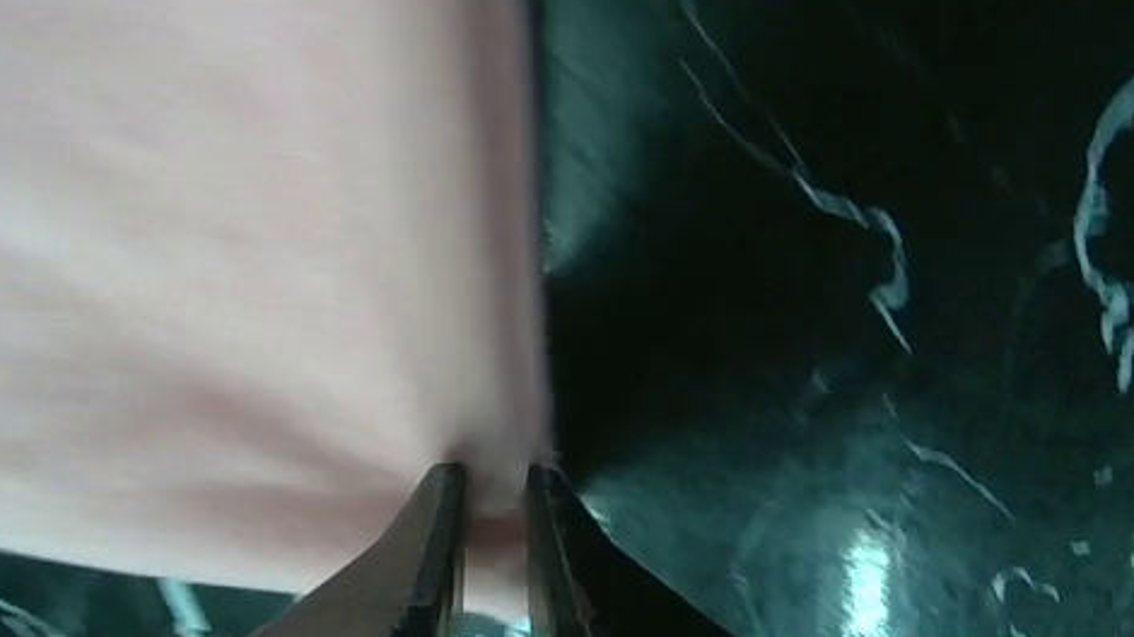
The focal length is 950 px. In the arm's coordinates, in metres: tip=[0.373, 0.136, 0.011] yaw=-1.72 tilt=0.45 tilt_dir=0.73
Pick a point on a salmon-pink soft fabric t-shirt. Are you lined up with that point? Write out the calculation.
Salmon-pink soft fabric t-shirt: at (133, 252)
Going straight down, the gripper lands at: (497, 480)
Error right in the picture: about -0.059 m
Error up in the picture: about 0.033 m
Picture right, in the arm's axes = (cos(yaw), sin(yaw)) = (cos(-1.72), sin(-1.72)) = (-0.149, -0.989)
Picture up, in the arm's axes = (-sin(yaw), cos(yaw)) = (0.989, -0.149)
Move = error right * picture right + error up * picture up = -0.059 * (-0.149, -0.989) + 0.033 * (0.989, -0.149) = (0.041, 0.053) m
Goal = tip + move = (0.373, 0.136) + (0.041, 0.053) = (0.414, 0.189) m
Distance to move = sqrt(0.041^2 + 0.053^2) = 0.067 m
Lined up (within 0.02 m)? 0.067 >= 0.02, so no
